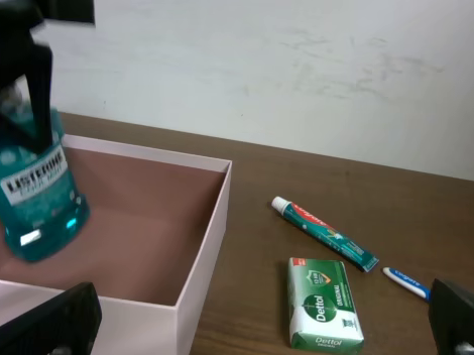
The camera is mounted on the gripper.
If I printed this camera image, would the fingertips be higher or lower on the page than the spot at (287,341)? In the camera image, the fingertips appear higher than the spot at (287,341).
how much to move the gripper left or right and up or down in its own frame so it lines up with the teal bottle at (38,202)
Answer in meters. In the end effector's frame, pointing the fingers straight at the teal bottle at (38,202) calls for a shift of 0.184 m to the left and 0.059 m down.
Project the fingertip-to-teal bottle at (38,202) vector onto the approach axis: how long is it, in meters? Estimated 0.168 m.
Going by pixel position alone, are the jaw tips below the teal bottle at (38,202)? Yes.
